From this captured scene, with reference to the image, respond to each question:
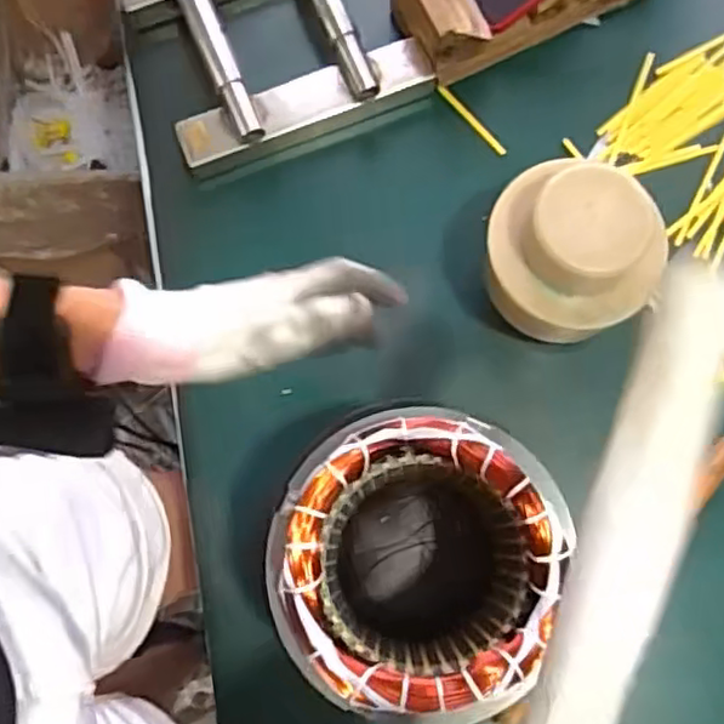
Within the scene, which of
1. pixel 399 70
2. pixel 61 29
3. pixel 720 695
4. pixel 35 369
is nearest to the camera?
pixel 35 369

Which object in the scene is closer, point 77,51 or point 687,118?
point 687,118

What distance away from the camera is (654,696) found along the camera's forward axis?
1.670ft

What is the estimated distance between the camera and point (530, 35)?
591mm

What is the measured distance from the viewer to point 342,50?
567 millimetres

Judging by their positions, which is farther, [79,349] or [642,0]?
[642,0]

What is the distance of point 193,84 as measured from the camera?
0.62 meters

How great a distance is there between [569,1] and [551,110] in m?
0.08

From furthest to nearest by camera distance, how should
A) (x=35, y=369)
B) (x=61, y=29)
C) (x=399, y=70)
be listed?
1. (x=61, y=29)
2. (x=399, y=70)
3. (x=35, y=369)

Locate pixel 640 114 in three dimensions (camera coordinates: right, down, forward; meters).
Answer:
(0.218, -0.193, 0.585)

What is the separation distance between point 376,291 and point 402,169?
19.5 centimetres

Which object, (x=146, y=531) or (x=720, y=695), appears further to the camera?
(x=146, y=531)

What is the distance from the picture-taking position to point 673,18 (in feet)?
1.97

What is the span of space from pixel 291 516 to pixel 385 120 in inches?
13.07

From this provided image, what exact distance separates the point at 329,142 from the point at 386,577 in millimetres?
326

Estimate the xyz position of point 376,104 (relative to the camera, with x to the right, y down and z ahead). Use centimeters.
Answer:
(1.2, -19.6, 58.0)

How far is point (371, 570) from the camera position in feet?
1.67

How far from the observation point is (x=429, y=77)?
575 millimetres

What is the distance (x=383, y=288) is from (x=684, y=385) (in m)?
0.21

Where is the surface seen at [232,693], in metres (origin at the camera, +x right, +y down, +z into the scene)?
(-0.091, 0.234, 0.544)

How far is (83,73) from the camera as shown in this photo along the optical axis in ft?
3.99

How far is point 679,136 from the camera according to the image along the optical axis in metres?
0.58

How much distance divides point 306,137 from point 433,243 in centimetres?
12.6
